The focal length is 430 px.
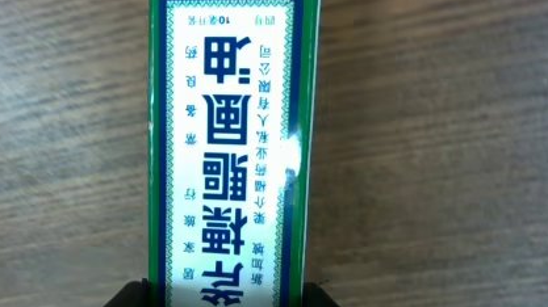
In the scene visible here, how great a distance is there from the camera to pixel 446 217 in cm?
11.1

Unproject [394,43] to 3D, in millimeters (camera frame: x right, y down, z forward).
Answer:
(28, -26, 105)

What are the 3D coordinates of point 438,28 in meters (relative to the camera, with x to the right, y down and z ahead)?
(0.038, -0.030, 0.104)

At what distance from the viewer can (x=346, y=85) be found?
4.19 inches

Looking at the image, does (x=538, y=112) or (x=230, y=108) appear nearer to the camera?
(x=230, y=108)

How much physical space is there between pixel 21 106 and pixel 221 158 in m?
0.067

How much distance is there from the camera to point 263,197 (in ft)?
0.262

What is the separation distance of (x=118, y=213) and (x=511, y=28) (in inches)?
4.21

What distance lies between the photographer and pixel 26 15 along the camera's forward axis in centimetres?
10.5

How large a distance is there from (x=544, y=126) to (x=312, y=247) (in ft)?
0.203

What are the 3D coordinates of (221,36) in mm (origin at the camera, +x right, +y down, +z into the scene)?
(-10, -21, 76)

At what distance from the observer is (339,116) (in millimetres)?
108

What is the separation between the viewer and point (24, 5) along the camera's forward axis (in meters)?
0.104

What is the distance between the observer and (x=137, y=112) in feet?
0.354

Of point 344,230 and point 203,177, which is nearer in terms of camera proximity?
point 203,177

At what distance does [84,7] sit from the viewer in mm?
104

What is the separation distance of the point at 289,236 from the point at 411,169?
0.143 ft

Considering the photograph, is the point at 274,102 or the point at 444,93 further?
the point at 444,93

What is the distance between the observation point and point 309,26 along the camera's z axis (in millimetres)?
76

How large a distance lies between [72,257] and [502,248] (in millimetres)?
112
